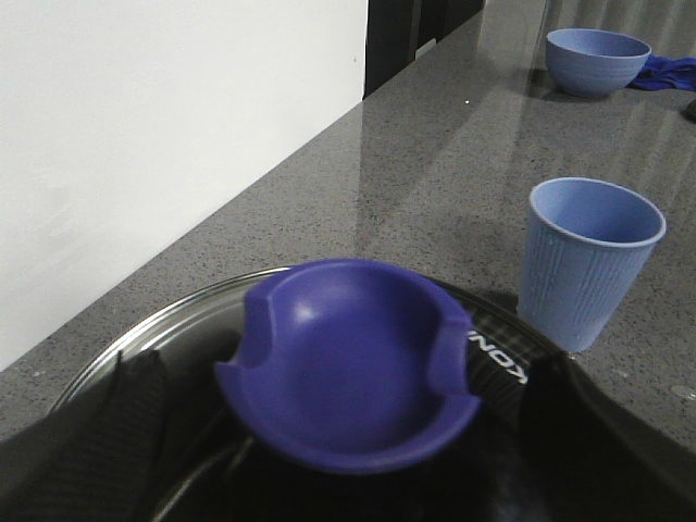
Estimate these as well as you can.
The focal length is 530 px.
Is the blue lid knob at (348, 364) nearer than 30 centimeters to the camera or not?

Yes

If I'm looking through this camera, how far away is the blue bowl at (597, 60)? A rough figure will do.

73 centimeters

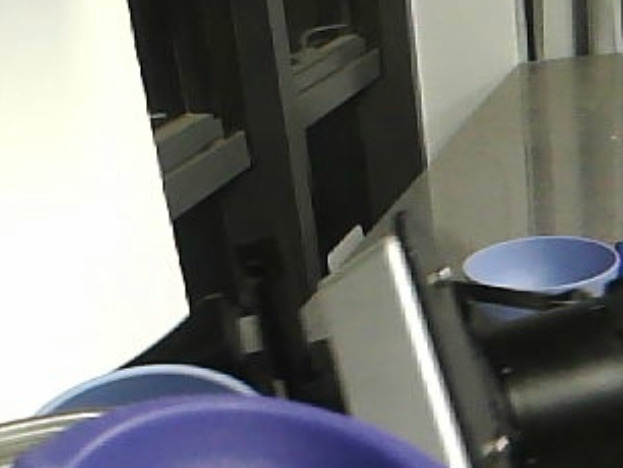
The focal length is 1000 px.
Is pixel (558, 45) nearer than 180 centimeters to the camera or not?

No

If I'm looking through this camera, how far away is the pale blue cup at (542, 267)? A rough figure will do.

101 centimeters

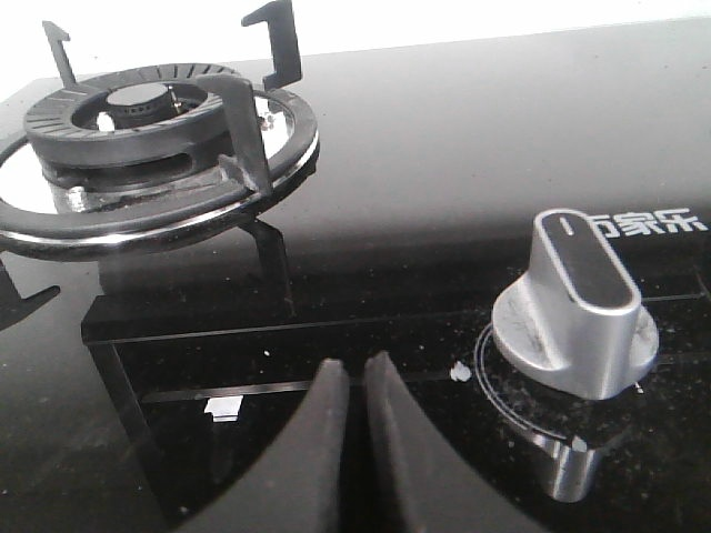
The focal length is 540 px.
Is the silver knob at (579, 310) nearer than 24 centimeters to the camera or not?

Yes

If I'm looking through this camera, how far away is pixel (622, 380)? A rough figure will do.

14 centimeters

